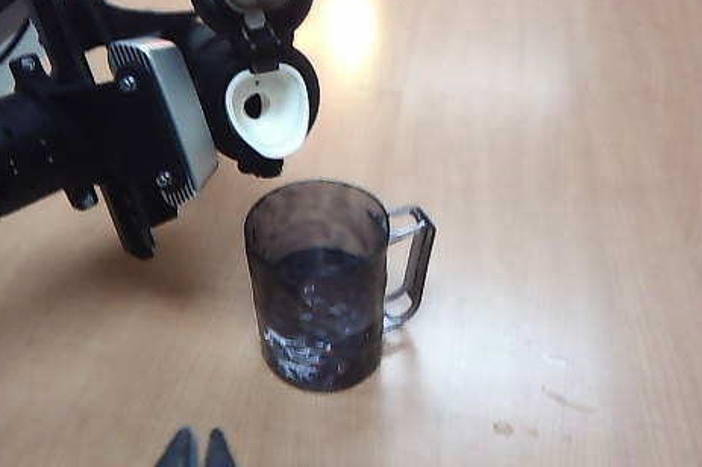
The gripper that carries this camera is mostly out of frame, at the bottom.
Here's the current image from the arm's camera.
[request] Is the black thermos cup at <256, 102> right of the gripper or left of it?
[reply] right
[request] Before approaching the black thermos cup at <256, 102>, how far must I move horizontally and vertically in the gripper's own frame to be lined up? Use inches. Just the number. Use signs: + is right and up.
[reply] 0.4, -0.9
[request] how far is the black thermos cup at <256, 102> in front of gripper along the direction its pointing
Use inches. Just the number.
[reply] 9.6
